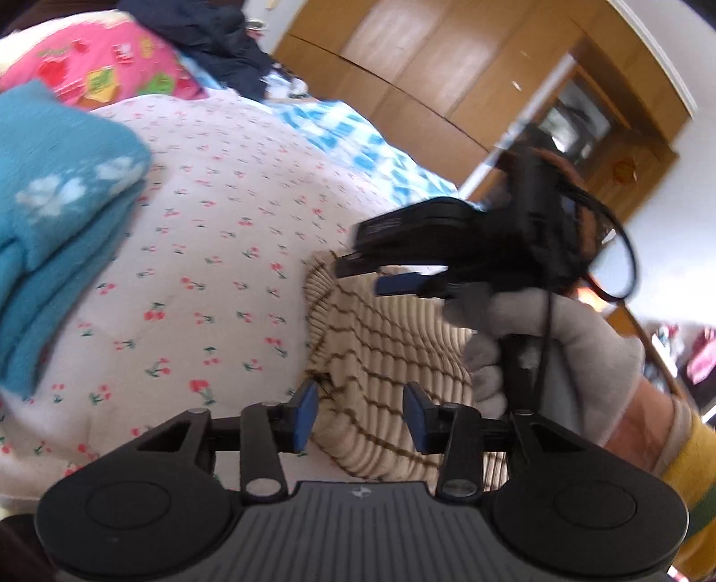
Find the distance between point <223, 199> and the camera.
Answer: ~31.6 centimetres
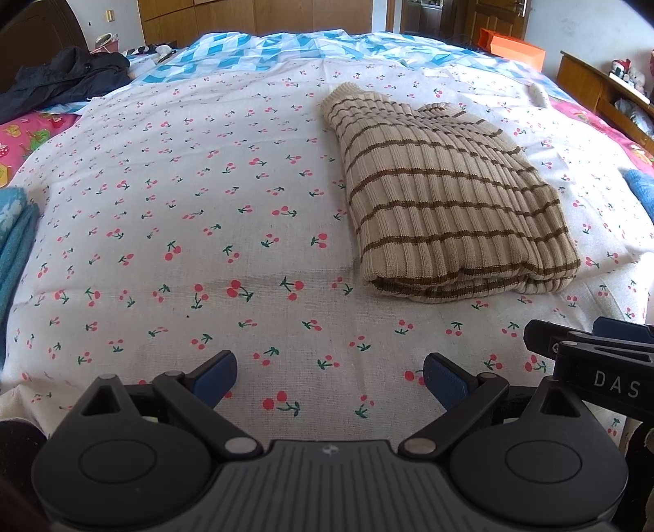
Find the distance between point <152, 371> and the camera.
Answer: ~14.9 centimetres
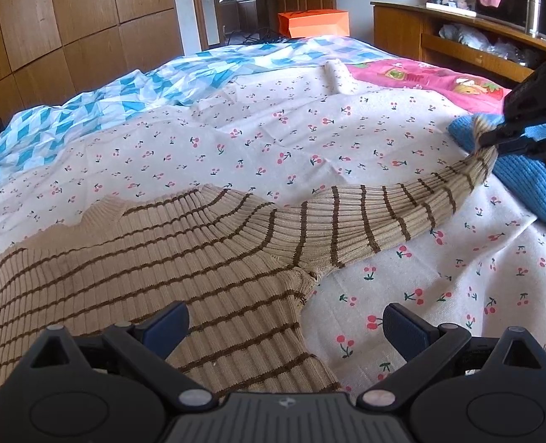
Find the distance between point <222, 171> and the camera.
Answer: ~39.0 centimetres
